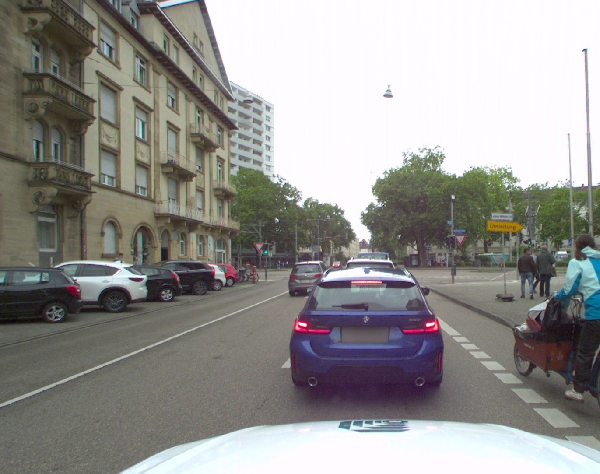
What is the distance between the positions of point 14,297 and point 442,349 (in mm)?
11756

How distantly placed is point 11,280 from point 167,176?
2104 cm

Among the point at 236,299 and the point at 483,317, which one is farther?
the point at 236,299

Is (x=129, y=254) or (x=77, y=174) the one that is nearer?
(x=77, y=174)

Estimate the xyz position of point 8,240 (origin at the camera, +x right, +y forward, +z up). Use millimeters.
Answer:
(-11264, 18970, -209)

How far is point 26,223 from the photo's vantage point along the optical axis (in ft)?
65.5

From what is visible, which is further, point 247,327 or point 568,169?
point 568,169

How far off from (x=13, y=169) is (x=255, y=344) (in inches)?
633

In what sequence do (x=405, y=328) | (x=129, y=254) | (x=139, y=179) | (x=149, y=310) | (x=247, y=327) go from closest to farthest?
(x=405, y=328) < (x=247, y=327) < (x=149, y=310) < (x=129, y=254) < (x=139, y=179)

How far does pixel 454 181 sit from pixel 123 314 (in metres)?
60.3

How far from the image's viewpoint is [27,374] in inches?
270

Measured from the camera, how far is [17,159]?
19.6m

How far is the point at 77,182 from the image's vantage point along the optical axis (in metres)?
21.6

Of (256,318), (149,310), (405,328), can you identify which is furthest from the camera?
(149,310)

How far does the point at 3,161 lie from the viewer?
18936mm

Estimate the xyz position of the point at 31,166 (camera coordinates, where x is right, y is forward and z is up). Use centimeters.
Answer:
(-1093, 2002, 283)

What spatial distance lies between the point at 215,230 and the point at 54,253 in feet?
64.4

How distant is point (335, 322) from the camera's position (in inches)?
173

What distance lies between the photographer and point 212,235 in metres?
40.6

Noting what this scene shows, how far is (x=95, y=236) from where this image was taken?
79.5 feet

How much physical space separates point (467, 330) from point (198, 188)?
106 ft

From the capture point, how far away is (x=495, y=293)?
52.9 feet

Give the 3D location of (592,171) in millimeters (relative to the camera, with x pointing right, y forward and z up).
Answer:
(9167, 12098, 2055)
